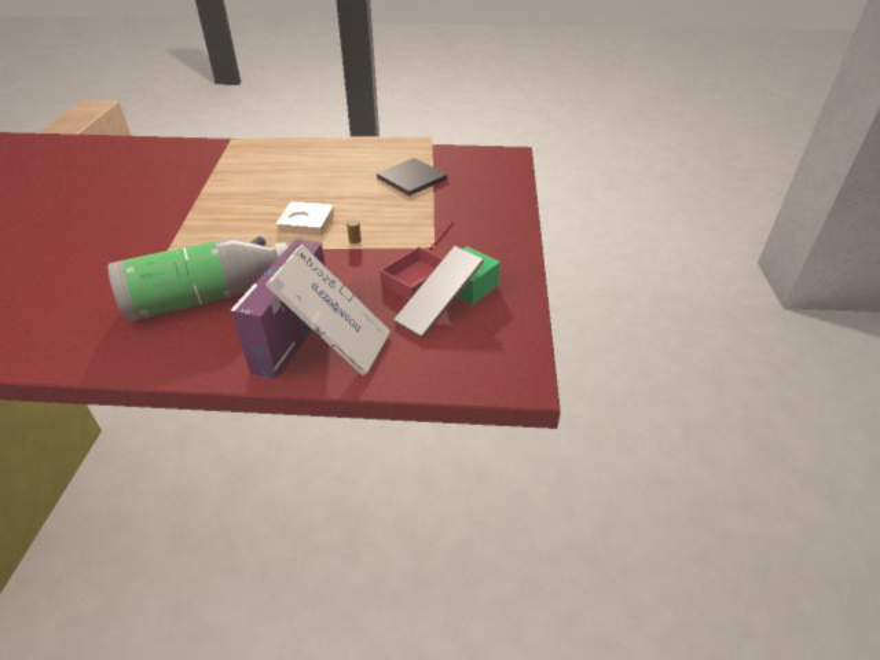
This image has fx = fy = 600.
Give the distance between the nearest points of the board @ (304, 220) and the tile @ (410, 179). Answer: roughly 116 mm
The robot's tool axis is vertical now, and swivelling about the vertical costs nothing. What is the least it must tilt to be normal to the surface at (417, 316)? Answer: roughly 23°
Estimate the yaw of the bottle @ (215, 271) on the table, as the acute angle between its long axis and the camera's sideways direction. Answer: roughly 24°
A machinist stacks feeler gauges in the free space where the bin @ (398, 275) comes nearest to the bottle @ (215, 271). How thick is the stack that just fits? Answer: roughly 109 mm
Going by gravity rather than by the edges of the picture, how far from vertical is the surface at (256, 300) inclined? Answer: roughly 90°
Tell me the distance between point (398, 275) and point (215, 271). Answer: roughly 219 mm
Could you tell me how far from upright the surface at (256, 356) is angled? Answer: roughly 0°
